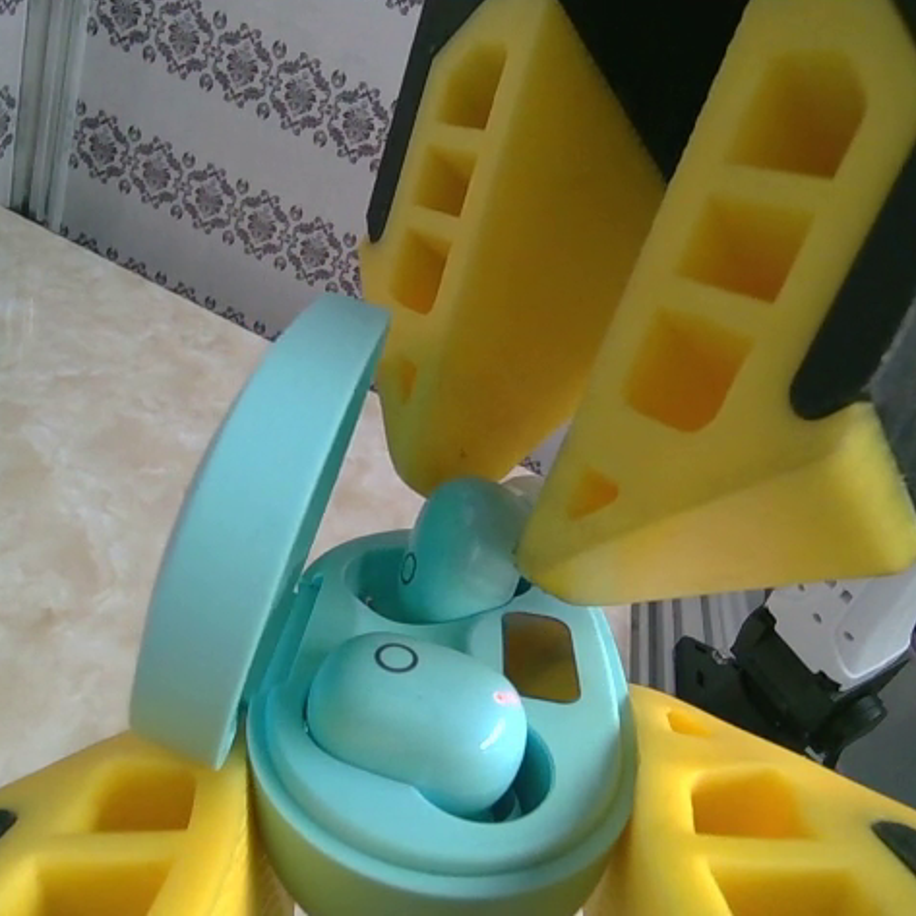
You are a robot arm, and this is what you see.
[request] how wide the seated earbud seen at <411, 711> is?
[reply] 0.5 inches
